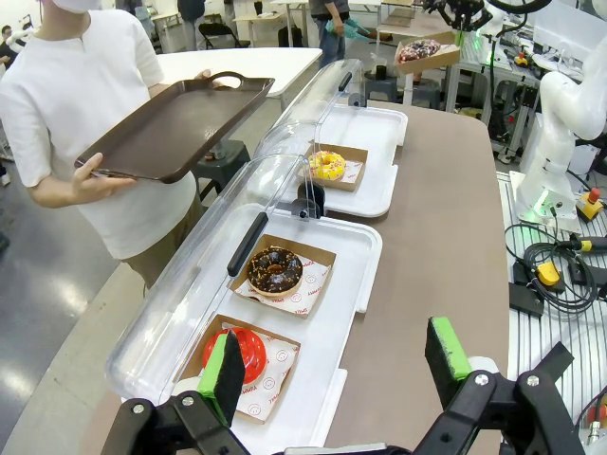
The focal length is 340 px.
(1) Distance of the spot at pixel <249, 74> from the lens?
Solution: 51.9 inches
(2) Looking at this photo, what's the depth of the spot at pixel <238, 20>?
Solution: 145.0 inches
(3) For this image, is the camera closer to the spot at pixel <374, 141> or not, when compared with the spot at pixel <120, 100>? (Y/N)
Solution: N
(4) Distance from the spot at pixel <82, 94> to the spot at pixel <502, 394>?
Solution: 27.3 inches
